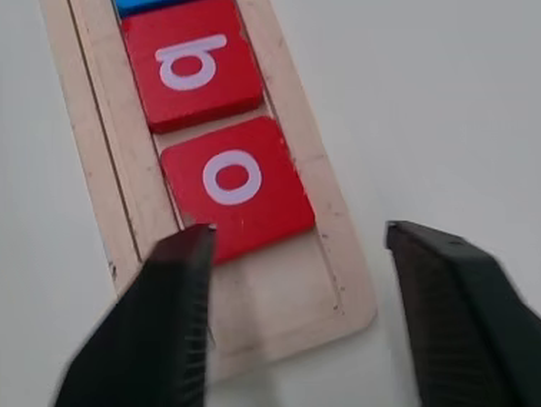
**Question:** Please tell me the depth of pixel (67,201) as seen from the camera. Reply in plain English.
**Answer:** Seen from the camera, pixel (67,201) lies at a depth of 13.9cm.

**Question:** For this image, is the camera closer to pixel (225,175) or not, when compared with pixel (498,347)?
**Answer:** nope

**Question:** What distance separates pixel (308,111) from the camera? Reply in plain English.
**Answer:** In camera coordinates, pixel (308,111) has a depth of 14.4cm.

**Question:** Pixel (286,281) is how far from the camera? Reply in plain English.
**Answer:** From the lens, pixel (286,281) is about 13.2cm away.

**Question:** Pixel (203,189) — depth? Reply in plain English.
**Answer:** Pixel (203,189) lies at roughly 12.9cm from the camera.

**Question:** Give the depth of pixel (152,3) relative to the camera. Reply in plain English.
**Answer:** Pixel (152,3) appears at a camera distance of 14.3cm.

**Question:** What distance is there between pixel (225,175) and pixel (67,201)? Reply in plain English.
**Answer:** Taking depth into account, pixel (225,175) and pixel (67,201) are 4.2cm apart.

